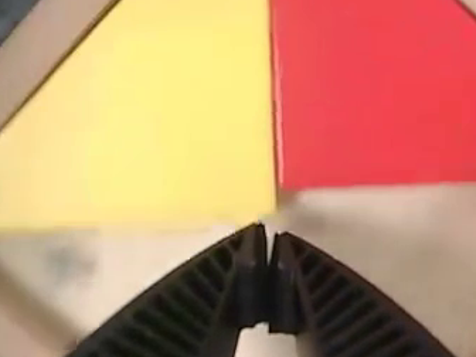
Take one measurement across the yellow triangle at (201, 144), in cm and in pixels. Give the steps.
True size ~ 4.8 cm
Endpoints: (86, 39), (272, 209)
Size in pixels = sqrt((272 - 86)**2 + (209 - 39)**2) = 252 px
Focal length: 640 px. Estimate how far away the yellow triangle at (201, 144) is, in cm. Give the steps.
Distance from the camera = focal length * true size / size in pixels = 640 * 4.8 / 252 = 12.2 cm
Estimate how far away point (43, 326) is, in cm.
12.9
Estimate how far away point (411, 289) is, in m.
0.133
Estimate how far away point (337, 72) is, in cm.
12.4
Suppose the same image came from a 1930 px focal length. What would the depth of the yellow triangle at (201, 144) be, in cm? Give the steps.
Distance from the camera = focal length * true size / size in pixels = 1930 * 4.8 / 252 = 36.8 cm
